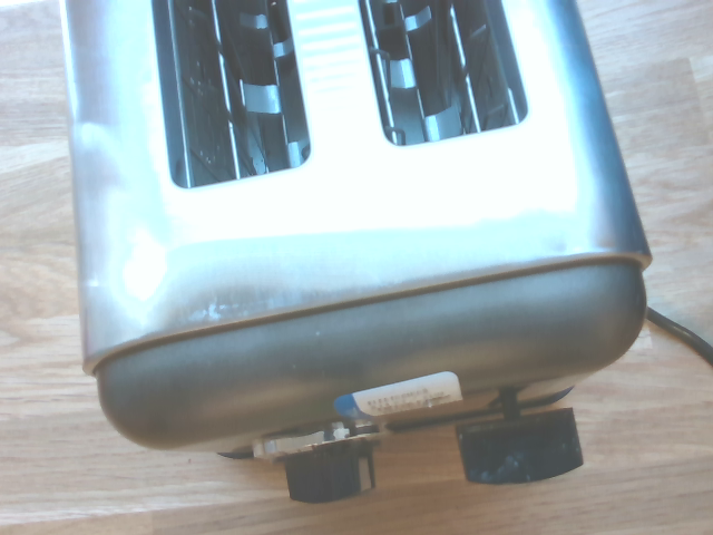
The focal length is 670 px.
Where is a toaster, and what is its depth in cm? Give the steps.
Position in the image: (360, 231)
Opposite edges: (78, 251), (648, 251)
Size in pixels = 648 - 78 = 570 px
True size ~ 14.7 cm
Distance = focal length * true size / size in pixels = 670 * 14.7 / 570 = 17.3 cm
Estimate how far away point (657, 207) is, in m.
0.34
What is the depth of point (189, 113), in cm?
20.4
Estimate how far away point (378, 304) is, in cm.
16.5
